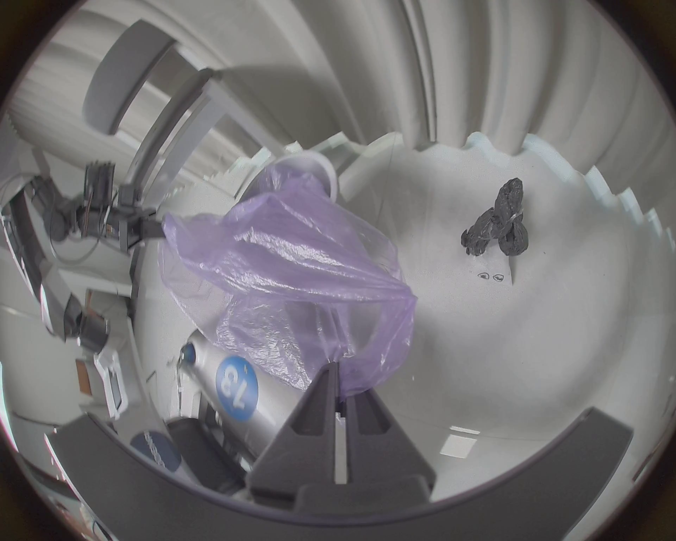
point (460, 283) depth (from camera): 13.8 in.
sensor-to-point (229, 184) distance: 31.8 in.
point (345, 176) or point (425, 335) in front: Point (425, 335).
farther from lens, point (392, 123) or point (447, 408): Point (392, 123).
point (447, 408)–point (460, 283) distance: 10.8 in.
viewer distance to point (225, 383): 8.7 in.
